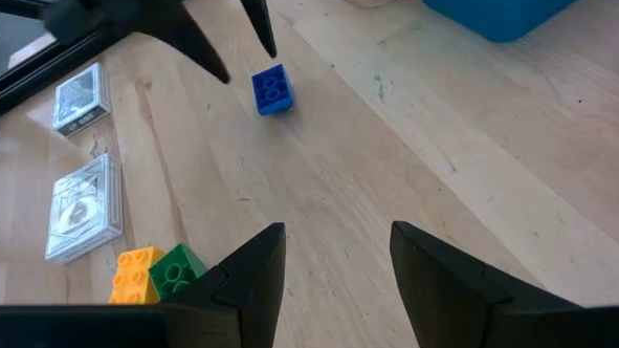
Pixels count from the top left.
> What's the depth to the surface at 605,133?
Approximately 8.5 inches.
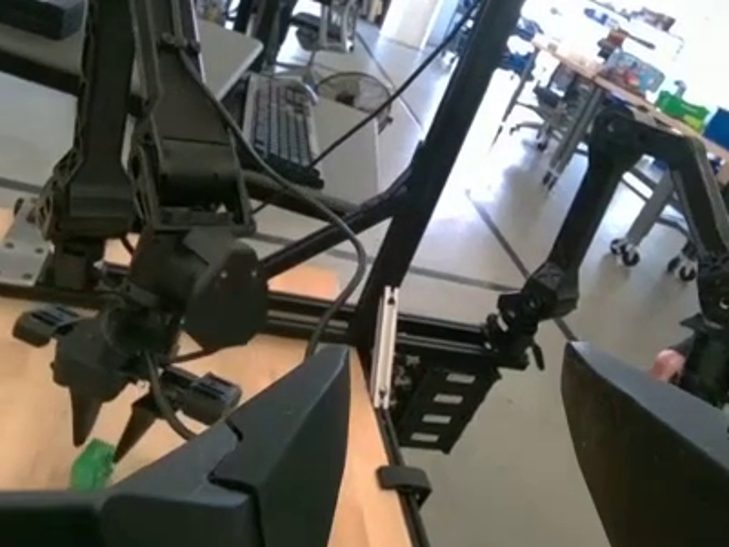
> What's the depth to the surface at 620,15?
Approximately 191.0 inches.
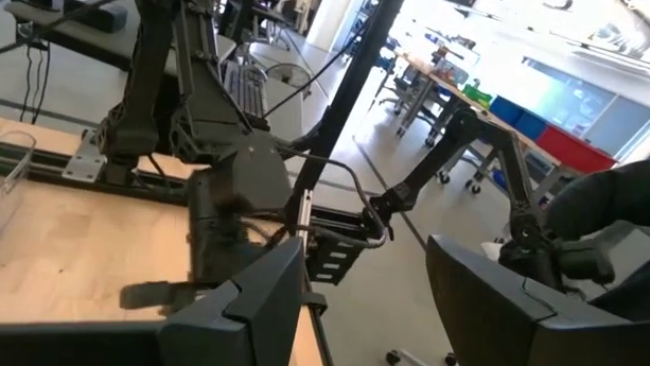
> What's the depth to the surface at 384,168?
Approximately 146.7 inches.
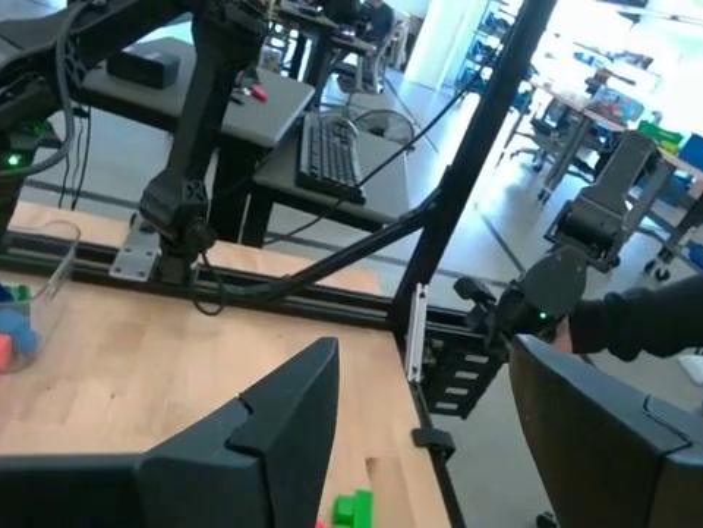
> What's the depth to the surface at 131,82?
Approximately 38.7 inches.
